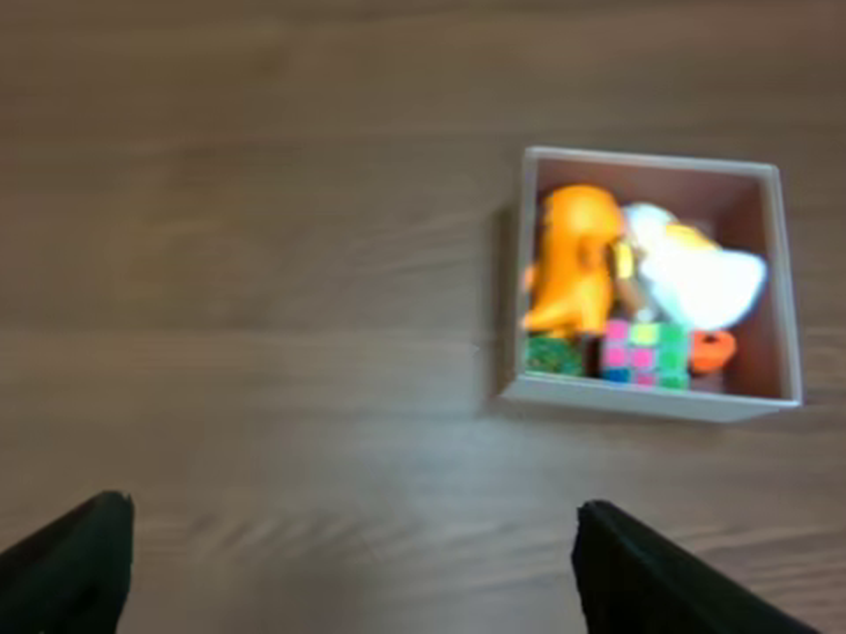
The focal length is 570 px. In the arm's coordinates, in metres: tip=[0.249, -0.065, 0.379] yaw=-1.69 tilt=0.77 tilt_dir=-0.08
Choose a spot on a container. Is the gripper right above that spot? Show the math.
Container: pixel (653, 397)
Going straight down, the gripper lands at: (374, 508)
Gap right in the picture ≈ 0.203 m
Gap up in the picture ≈ 0.079 m
Picture right, in the arm's axes = (cos(yaw), sin(yaw)) = (cos(-1.69), sin(-1.69)) = (-0.119, -0.993)
Picture up, in the arm's axes = (-sin(yaw), cos(yaw)) = (0.993, -0.119)
Move = gap right × picture right + gap up × picture up = 0.203 × (-0.119, -0.993) + 0.079 × (0.993, -0.119) = (0.054, -0.211) m
Target = tip + move = (0.249, -0.065) + (0.054, -0.211) = (0.303, -0.276) m
Length of the move = √(0.054² + (-0.211)²) = 0.218 m
Lined up (within 0.02 m)? 0.218 ≥ 0.02, so no
